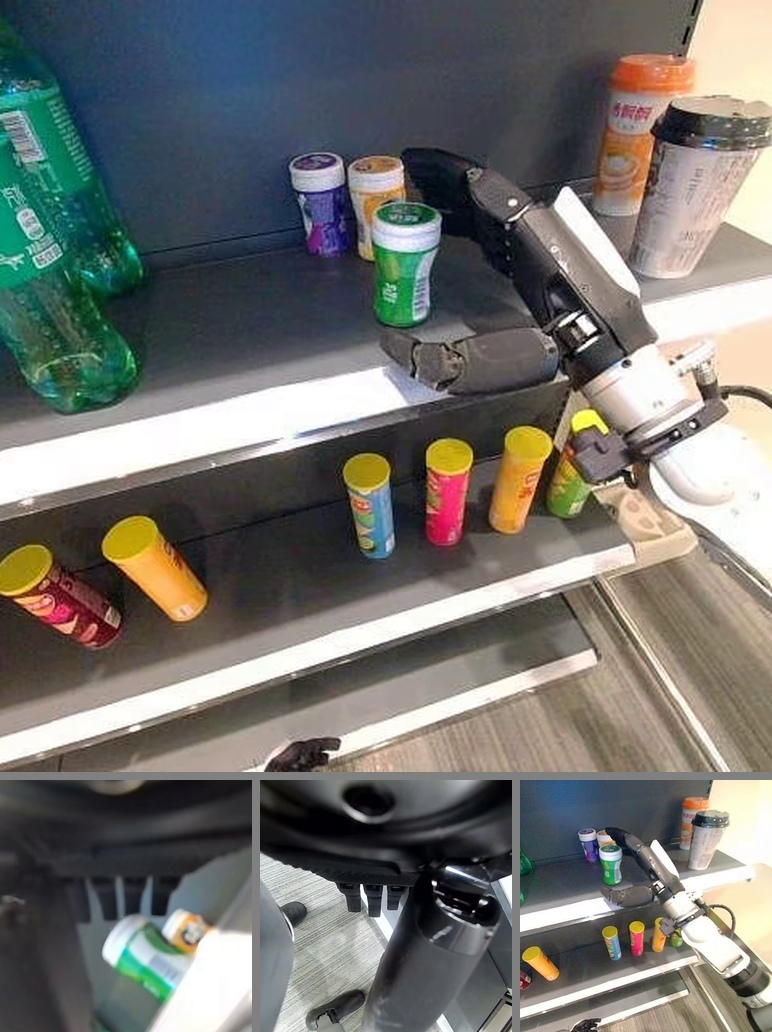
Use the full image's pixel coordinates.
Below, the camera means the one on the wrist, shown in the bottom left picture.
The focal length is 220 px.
### I'd like the distance from the camera to the point at x=42, y=937. In inches, please.
2.4 inches

### Do you think the point at x=207, y=848 or the point at x=83, y=980 is closer to the camera?
The point at x=207, y=848

### Need depth of the point at x=98, y=861 from the camera. In inches, please.
2.5 inches

### For the log: distance between the point at x=207, y=848 and the point at x=98, y=861 (inches)?
1.2 inches

